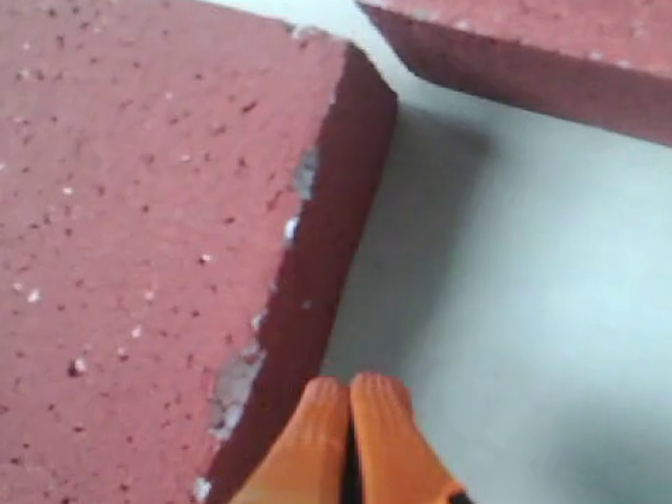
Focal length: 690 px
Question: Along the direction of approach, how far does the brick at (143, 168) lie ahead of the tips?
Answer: About 0.032 m along the axis.

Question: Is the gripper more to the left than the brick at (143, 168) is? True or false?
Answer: false

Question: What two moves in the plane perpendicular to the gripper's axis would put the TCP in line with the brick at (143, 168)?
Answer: Move 0.041 m to the left and 0.038 m up.

